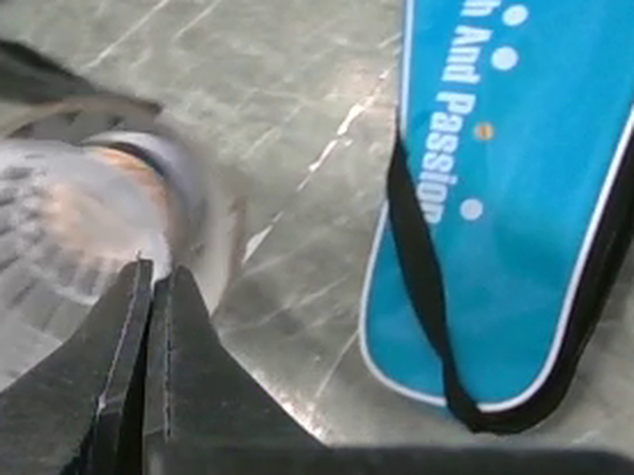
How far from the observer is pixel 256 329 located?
0.512 m

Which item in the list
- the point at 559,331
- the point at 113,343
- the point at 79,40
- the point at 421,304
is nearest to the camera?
the point at 113,343

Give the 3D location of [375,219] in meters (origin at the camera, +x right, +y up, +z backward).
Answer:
(0.031, 0.011, -0.501)

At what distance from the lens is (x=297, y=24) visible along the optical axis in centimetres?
55.0

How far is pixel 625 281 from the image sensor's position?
448mm

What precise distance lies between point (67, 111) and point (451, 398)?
9.54 inches

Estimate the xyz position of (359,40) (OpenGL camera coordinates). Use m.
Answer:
(0.024, 0.116, -0.531)

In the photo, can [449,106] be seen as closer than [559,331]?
No

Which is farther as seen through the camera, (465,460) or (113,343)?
(113,343)

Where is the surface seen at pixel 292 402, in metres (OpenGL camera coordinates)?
(-0.014, -0.088, -0.494)

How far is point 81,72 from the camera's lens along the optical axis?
1.988ft

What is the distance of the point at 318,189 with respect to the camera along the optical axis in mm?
518

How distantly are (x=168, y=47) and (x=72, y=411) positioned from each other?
1.721 feet

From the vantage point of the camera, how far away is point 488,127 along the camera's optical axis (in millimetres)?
457

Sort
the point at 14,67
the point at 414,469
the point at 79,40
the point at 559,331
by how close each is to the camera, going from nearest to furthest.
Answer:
the point at 414,469
the point at 14,67
the point at 559,331
the point at 79,40

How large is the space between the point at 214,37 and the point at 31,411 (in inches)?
20.09

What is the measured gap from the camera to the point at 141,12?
1.964 feet

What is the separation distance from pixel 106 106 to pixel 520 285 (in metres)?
0.234

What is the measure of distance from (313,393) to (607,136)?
0.643 ft

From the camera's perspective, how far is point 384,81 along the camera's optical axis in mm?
519

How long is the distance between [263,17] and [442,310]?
0.748 ft

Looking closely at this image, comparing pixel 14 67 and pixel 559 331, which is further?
pixel 559 331

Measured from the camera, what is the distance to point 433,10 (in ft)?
1.604
